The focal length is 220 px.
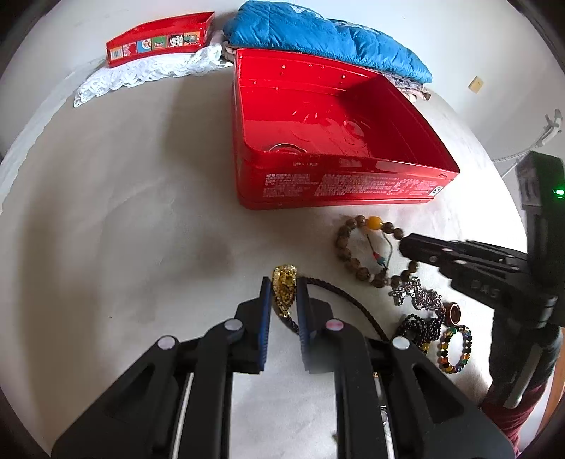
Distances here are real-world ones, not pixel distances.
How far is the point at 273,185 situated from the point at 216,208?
0.06 metres

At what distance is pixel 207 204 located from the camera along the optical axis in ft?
0.60

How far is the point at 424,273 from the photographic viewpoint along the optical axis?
19.7cm

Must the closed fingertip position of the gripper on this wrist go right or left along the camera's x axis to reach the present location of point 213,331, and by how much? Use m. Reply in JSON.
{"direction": "left", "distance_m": 0.027}

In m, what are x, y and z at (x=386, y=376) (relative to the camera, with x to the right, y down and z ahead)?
(0.038, 0.053, 0.060)

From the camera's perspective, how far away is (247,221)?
0.18 meters

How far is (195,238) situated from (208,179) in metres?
0.06

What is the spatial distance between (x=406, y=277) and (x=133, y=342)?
25.0 cm

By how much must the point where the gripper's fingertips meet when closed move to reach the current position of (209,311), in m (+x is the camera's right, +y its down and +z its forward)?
(-0.054, 0.023, 0.015)

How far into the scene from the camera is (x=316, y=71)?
271 millimetres

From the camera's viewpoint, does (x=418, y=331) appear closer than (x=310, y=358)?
No

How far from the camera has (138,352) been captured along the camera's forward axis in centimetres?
11.9

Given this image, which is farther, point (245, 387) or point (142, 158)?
point (142, 158)

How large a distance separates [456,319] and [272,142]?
0.29 m

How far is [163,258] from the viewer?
15.4 centimetres

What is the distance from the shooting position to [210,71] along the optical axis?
29.1cm

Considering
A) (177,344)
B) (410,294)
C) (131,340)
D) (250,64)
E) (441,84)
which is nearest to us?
(177,344)

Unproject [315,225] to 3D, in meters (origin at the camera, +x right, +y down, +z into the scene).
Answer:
(0.029, -0.006, 0.194)

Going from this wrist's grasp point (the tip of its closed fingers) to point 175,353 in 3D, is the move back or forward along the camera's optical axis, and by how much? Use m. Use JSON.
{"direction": "back", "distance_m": 0.069}

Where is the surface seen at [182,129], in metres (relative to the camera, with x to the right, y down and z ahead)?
(-0.119, -0.122, 0.217)

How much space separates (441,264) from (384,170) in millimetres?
90

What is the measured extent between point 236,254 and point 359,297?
11.0 cm

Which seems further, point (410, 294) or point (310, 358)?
point (410, 294)

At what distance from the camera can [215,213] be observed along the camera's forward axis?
180 mm

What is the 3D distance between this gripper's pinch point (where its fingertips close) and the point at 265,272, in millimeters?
40

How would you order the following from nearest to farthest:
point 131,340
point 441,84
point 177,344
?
point 177,344 → point 131,340 → point 441,84

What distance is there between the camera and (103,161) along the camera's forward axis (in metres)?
0.18
